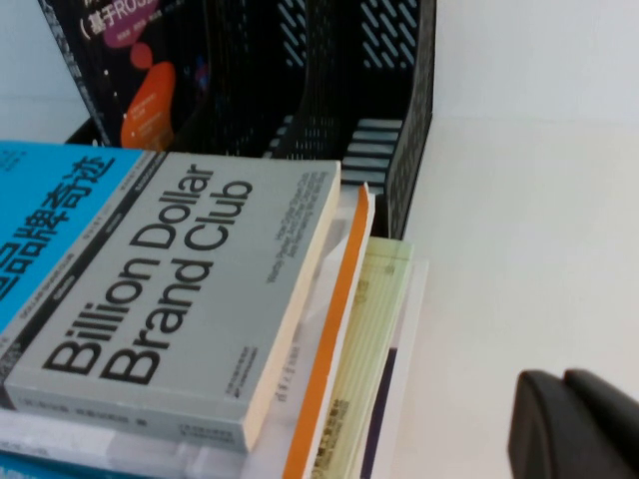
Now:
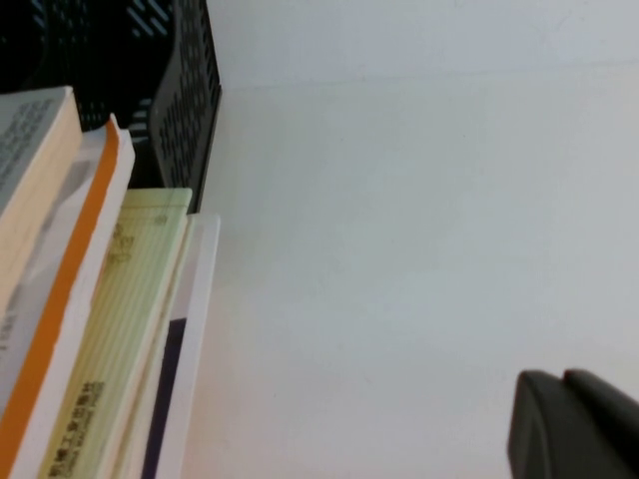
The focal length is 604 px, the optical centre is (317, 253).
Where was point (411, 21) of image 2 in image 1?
[631, 72]
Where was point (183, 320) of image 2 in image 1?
[394, 350]
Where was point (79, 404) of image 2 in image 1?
[331, 415]
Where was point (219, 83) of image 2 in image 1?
[431, 112]
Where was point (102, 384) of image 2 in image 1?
[347, 403]
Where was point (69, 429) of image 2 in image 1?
[325, 433]
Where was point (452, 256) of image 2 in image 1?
[634, 325]
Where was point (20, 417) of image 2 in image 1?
[308, 428]
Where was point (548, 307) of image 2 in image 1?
out of view
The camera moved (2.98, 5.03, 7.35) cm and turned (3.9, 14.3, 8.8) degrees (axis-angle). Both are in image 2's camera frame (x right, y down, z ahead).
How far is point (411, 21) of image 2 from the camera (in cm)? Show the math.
Match in image 1: (631, 72)
Lens distortion: small
Corrected for the turn = (631, 72) rotated by (-3.9, -14.3, -8.8) degrees = (431, 99)
Disparity in y = 99 − 21 = 78 px
Pixels from centre = 99 − 253 = -154 px
Depth = (focal length × move down − pixels from centre × move ahead) ÷ disparity = (604 × 5.03 − (-154) × 7.35) ÷ 78 = (3038.12 − (-1131.9)) ÷ 78 = 4170.02 ÷ 78 = 53.5 cm
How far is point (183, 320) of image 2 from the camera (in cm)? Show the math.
Match in image 1: (394, 350)
Lens distortion: small
Corrected for the turn = (394, 350) rotated by (-3.9, -14.3, -8.8) degrees = (260, 391)
Disparity in x = 260 − 183 = 77 px
Pixels from centre = 260 − 317 = -57 px
Depth = (focal length × move right − pixels from centre × move ahead) ÷ disparity = (604 × 2.98 − (-57) × 7.35) ÷ 77 = (1799.92 − (-418.95)) ÷ 77 = 2218.87 ÷ 77 = 28.8 cm
